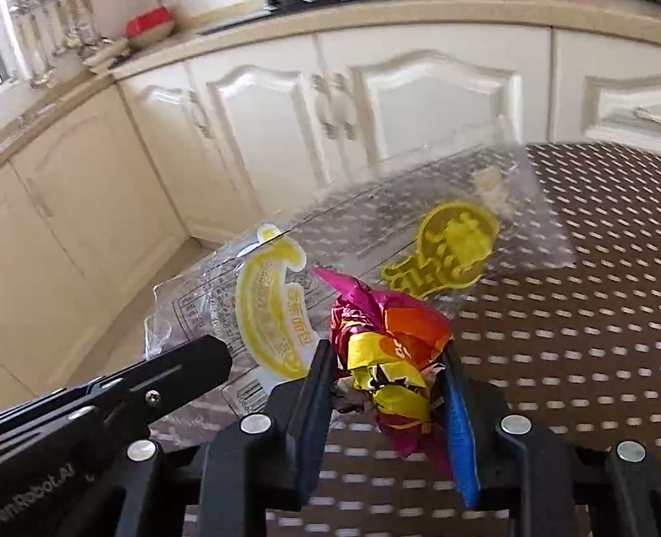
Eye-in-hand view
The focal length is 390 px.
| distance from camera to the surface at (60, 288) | 39.9 in |
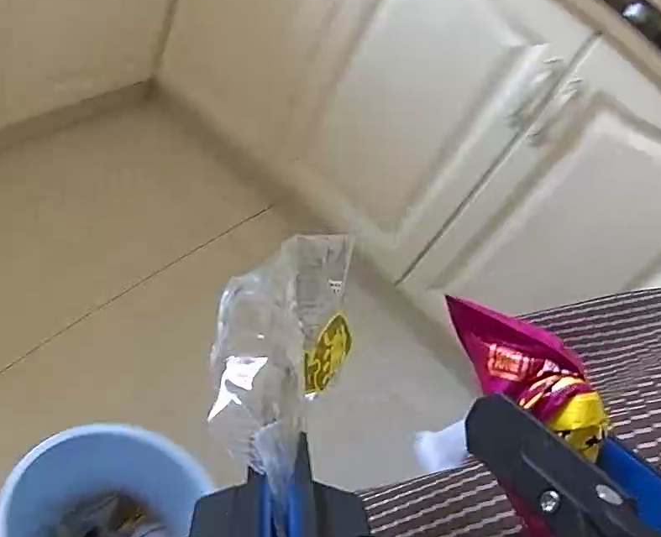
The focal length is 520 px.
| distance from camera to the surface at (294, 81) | 39.9 in |
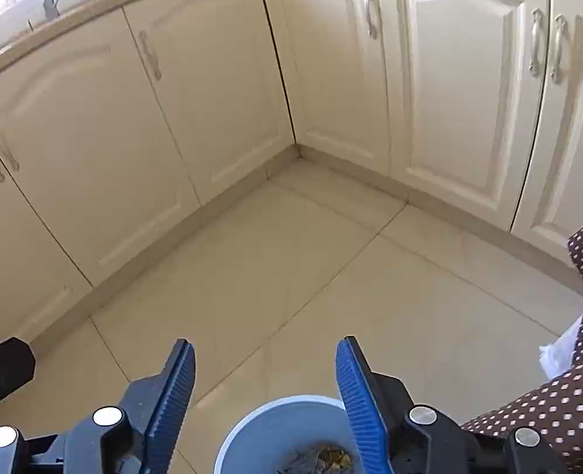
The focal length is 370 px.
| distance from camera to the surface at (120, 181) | 35.2 in |
